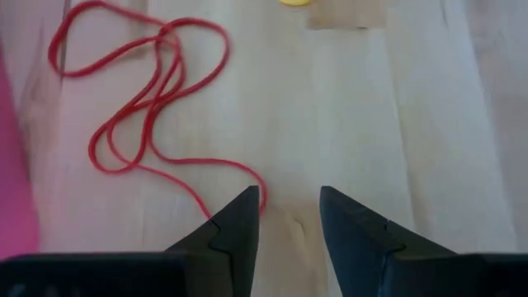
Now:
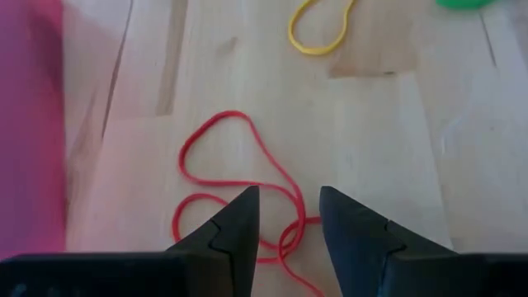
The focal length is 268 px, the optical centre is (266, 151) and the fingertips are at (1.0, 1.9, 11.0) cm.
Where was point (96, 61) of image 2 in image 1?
out of view
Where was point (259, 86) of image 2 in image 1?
[240, 33]
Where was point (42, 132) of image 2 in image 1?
out of view
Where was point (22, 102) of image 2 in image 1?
out of view
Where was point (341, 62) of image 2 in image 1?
[320, 11]
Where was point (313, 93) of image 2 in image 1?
[293, 45]
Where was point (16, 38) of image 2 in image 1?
out of view
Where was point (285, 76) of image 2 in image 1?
[266, 24]
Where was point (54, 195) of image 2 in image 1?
[12, 145]
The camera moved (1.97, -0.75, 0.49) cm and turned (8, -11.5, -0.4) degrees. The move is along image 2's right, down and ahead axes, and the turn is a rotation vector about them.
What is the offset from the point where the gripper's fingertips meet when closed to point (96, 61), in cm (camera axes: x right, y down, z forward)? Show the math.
Match in image 1: out of view, so can't triangulate
Depth ~ 18.1 cm
Right of the camera = (x - centre x) * depth / focal length = (96 - 266) * 18.1 / 268 = -11.5 cm
Down from the camera = (y - centre y) * depth / focal length = (61 - 151) * 18.1 / 268 = -6.1 cm
Offset = (right, down, depth) - fingertips = (-11.5, -6.1, 18.1) - (1.0, 1.9, 11.0) = (-12.5, -8.0, 7.1) cm
Between the fingers? no
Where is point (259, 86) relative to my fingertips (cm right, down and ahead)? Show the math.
Match in image 1: (240, 33)
Lens distortion: small
With the camera's turn undone = (240, 33) rotated by (-8, 11.5, 0.4) degrees = (295, 75)
Disparity in x = 295 - 259 = 36 px
Pixels from centre = 295 - 266 = 29 px
Depth = (focal length * move right - pixels from centre * move ahead) / disparity = (268 * 1.97 - 29 * 0.49) / 36 = (527.96 - 14.21) / 36 = 513.75 / 36 = 14.3 cm
Right of the camera = (x - centre x) * depth / focal length = (259 - 266) * 14.3 / 268 = -0.4 cm
Down from the camera = (y - centre y) * depth / focal length = (86 - 151) * 14.3 / 268 = -3.5 cm
Offset = (right, down, depth) - fingertips = (-0.4, -3.5, 14.3) - (1.0, 1.9, 11.0) = (-1.4, -5.4, 3.3) cm
Between the fingers? no
